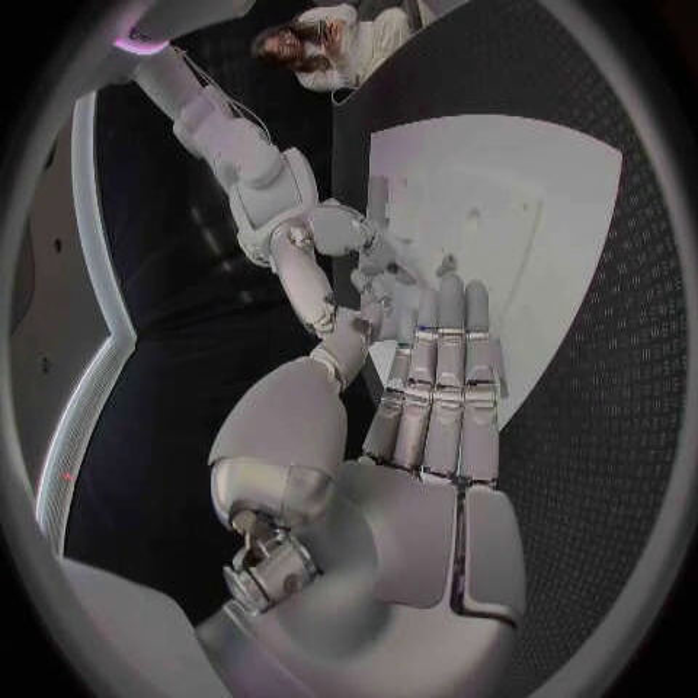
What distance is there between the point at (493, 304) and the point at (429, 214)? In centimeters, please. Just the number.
11.2

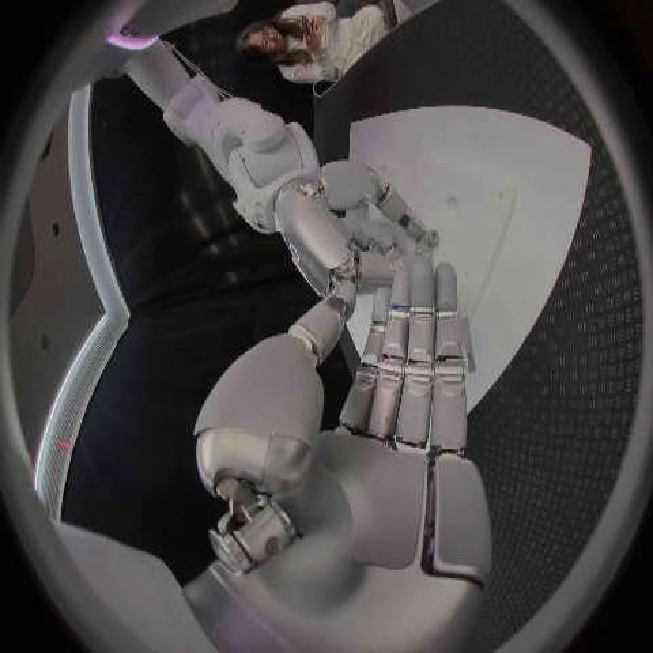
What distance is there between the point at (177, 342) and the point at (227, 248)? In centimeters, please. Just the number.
67.3

